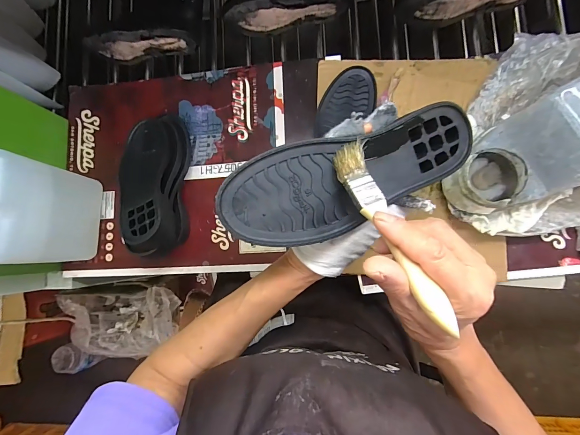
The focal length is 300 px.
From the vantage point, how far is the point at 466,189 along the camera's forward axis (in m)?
0.36

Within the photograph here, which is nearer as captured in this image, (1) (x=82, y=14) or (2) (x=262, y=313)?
(2) (x=262, y=313)

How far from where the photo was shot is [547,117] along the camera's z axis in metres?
0.31

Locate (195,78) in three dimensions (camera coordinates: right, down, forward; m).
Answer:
(-0.158, -0.234, 0.504)

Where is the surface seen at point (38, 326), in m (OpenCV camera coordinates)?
(-0.888, 0.387, 1.063)

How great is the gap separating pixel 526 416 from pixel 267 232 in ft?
0.94

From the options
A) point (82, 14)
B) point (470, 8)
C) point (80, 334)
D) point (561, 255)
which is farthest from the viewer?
point (80, 334)

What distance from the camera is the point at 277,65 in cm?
48.4

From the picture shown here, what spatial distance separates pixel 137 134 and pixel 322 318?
0.39 metres

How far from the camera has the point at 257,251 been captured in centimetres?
45.9

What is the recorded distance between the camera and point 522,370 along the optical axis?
1093mm

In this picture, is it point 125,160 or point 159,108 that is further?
point 159,108

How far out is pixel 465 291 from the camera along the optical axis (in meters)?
0.18

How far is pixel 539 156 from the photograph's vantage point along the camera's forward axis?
1.115 ft

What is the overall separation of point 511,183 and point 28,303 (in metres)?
1.27

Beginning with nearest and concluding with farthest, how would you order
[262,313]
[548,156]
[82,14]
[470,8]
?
[262,313] < [548,156] < [470,8] < [82,14]

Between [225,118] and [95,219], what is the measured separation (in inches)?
10.35

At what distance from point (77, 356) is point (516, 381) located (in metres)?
1.64

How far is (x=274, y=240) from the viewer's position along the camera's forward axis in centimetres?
22.8

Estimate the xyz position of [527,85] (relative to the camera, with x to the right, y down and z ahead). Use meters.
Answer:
(0.322, -0.180, 0.407)

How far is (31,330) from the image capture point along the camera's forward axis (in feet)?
3.35

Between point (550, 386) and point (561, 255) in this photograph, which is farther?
point (550, 386)

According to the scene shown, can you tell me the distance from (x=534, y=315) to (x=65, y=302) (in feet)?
5.75
